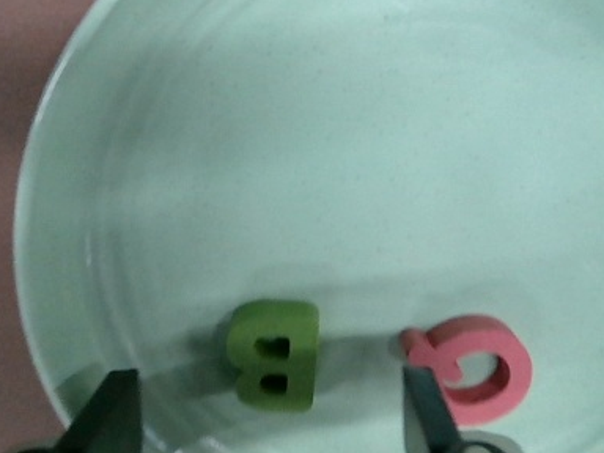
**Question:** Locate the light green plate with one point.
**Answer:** <433, 73>

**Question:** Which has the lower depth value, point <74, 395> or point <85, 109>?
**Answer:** point <85, 109>

